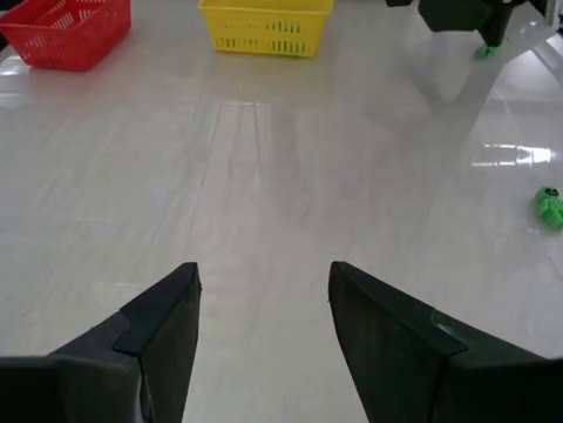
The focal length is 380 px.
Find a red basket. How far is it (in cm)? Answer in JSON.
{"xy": [62, 33], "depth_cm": 41.5}
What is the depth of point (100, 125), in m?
0.377
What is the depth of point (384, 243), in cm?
26.6
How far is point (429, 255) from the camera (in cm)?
25.8
